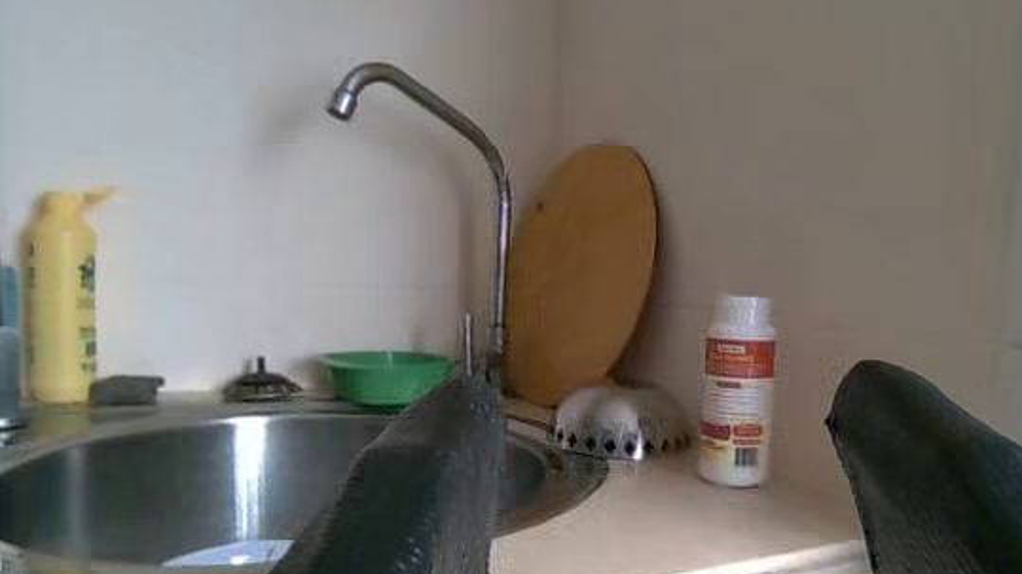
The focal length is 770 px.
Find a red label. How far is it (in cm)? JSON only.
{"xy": [740, 357], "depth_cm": 52.3}
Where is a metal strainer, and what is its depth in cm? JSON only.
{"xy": [620, 421], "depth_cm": 61.1}
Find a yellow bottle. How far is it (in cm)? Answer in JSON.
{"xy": [61, 296], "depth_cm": 66.5}
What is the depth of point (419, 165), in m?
0.863
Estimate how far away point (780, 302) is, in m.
0.573
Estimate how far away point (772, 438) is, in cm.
57.3
